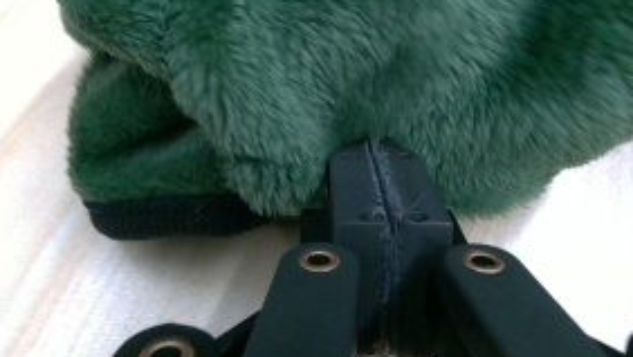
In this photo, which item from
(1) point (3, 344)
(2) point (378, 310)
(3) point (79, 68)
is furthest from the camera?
(3) point (79, 68)

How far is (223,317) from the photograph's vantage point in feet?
0.39

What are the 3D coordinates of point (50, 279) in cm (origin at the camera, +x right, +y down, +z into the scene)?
(-6.5, 2.5, 12.2)

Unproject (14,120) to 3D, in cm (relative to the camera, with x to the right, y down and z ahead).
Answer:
(-8.7, -1.7, 14.1)

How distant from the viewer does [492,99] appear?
0.308 feet

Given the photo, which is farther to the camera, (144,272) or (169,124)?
(144,272)

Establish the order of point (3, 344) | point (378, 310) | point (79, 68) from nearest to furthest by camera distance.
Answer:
point (378, 310) → point (3, 344) → point (79, 68)

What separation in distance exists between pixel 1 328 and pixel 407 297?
0.10 meters

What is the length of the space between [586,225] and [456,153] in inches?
2.55

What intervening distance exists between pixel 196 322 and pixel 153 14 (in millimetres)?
72

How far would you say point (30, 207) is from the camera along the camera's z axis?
13.0cm

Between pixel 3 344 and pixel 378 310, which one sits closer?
pixel 378 310

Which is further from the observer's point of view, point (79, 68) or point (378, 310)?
point (79, 68)

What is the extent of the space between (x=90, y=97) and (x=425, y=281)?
2.60 inches

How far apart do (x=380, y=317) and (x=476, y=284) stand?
2.1 cm

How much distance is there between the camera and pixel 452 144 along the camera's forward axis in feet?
0.29

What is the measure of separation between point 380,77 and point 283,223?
5.0cm

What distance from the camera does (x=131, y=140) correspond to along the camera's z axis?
0.09 metres

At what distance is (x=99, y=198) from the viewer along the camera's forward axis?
0.336 ft

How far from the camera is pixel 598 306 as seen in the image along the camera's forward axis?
0.12 m

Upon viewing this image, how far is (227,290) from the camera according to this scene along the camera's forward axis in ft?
0.40

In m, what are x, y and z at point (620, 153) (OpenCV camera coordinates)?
(0.089, -0.007, 0.139)

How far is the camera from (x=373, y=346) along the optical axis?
8.1 cm
